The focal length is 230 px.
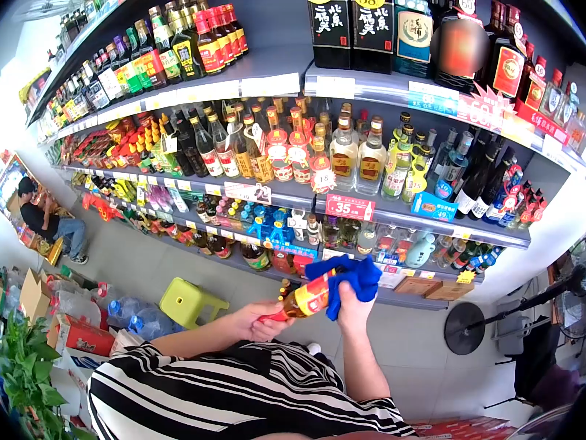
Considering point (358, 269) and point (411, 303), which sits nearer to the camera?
point (358, 269)

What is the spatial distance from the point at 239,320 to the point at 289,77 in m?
0.48

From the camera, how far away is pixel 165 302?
1.17 meters

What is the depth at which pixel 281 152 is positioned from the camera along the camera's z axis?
2.099 feet

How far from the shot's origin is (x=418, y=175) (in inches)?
21.48

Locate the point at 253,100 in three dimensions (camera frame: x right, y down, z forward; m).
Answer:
(-0.128, -0.387, 0.650)

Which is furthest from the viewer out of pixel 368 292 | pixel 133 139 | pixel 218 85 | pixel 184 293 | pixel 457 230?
pixel 184 293

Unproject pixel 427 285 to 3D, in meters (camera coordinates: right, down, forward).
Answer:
(0.742, 0.367, 1.043)

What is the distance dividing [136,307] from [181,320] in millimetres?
365

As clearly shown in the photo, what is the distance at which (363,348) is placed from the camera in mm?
345

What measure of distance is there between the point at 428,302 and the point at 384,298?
31.5cm

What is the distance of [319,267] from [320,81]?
0.34 m

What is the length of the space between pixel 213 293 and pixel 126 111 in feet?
4.37

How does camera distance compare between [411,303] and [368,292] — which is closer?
[368,292]

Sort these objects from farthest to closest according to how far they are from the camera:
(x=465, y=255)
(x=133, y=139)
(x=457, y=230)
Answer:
(x=133, y=139) > (x=465, y=255) > (x=457, y=230)

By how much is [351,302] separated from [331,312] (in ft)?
0.13

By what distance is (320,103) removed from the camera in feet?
2.21

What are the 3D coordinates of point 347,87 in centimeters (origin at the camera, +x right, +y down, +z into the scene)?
(10.3, -24.5, 35.8)

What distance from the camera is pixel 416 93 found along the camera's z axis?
1.052ft

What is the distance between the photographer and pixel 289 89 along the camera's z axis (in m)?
0.40

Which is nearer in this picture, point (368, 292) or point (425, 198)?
point (368, 292)

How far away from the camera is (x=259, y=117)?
66.4 cm

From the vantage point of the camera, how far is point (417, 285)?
1.07m
